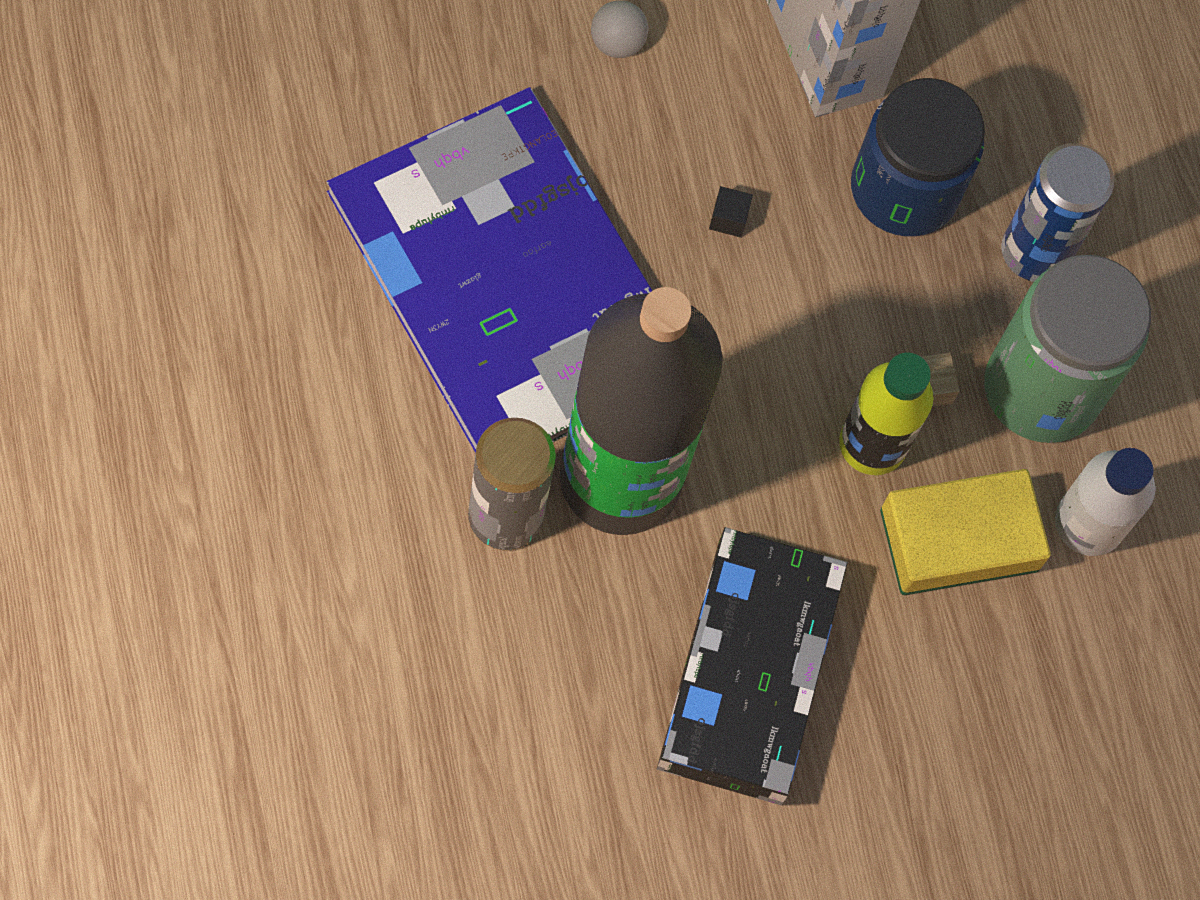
> What is the direct line distance between the can at (511, 483) and the bottle at (1106, 501)? In feet, please.
1.4
> Find the real distance, not the image one, between the surface at (874, 191) and the ball at (619, 29). In feet, please.
0.7
> Let me check the distance from the surface at (887, 291) to the surface at (71, 24). In feet, please.
2.1
